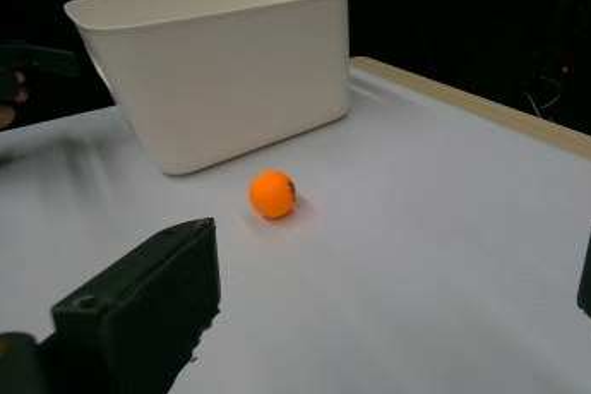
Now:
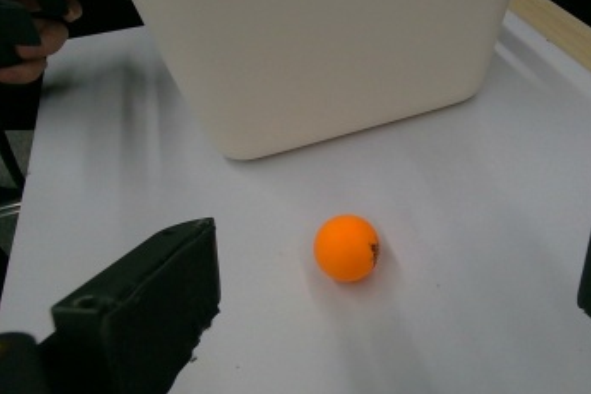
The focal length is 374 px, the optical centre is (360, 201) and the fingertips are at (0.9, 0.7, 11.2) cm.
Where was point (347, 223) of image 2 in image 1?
[268, 171]
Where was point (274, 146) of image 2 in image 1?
[207, 158]
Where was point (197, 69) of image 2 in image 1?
[145, 93]
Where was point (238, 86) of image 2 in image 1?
[176, 106]
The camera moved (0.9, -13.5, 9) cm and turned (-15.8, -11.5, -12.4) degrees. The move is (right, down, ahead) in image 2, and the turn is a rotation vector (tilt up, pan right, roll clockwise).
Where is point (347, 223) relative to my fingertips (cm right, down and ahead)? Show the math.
Match in image 1: (268, 171)
Lens distortion: small
With the camera's turn undone = (268, 171) rotated by (15.8, 11.5, 12.4) degrees = (362, 53)
Shift in y = 53 - 223 = -170 px
Pixels from centre = 53 - 201 = -148 px
Depth = (focal length × move down - pixels from centre × move ahead) / shift = (374 × (-13.5) - (-148) × 9) / (-170) = (-5049 - (-1332)) / (-170) = -3717 / (-170) = 21.9 cm
Right of the camera = (x - centre x) × depth / focal length = (347 - 360) × 21.9 / 374 = -0.8 cm
Down from the camera = (y - centre y) × depth / focal length = (223 - 201) × 21.9 / 374 = 1.3 cm
Offset = (right, down, depth) - fingertips = (-0.8, 1.3, 21.9) - (0.9, 0.7, 11.2) = (-1.7, 0.6, 10.7) cm
Between the fingers? no
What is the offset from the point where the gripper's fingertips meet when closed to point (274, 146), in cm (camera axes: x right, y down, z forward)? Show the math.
Match in image 1: (207, 158)
Lens distortion: small
With the camera's turn undone = (207, 158) rotated by (15.8, 11.5, 12.4) degrees = (304, 28)
Shift in y = 28 - 146 = -118 px
Pixels from centre = 28 - 201 = -173 px
Depth = (focal length × move down - pixels from centre × move ahead) / shift = (374 × (-13.5) - (-173) × 9) / (-118) = (-5049 - (-1557)) / (-118) = -3492 / (-118) = 29.6 cm
Right of the camera = (x - centre x) × depth / focal length = (274 - 360) × 29.6 / 374 = -6.8 cm
Down from the camera = (y - centre y) × depth / focal length = (146 - 201) × 29.6 / 374 = -4.4 cm
Offset = (right, down, depth) - fingertips = (-6.8, -4.4, 29.6) - (0.9, 0.7, 11.2) = (-7.7, -5.1, 18.4) cm
Between the fingers? no
